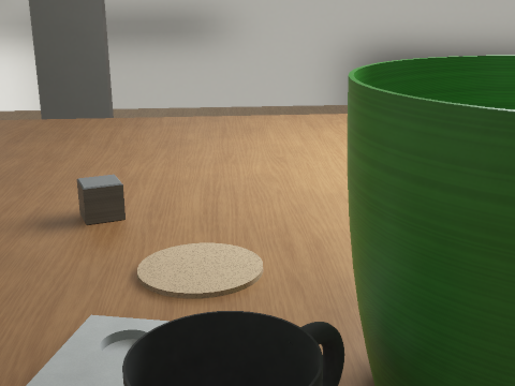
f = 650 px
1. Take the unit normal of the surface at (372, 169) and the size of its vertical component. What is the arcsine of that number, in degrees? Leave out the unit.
2
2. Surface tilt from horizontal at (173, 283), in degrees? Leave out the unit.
0
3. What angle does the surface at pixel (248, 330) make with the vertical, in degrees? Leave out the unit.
1
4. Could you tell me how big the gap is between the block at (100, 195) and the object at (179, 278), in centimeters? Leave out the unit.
9
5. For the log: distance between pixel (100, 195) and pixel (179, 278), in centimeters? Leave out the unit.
15
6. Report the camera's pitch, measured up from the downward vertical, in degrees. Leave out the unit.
73
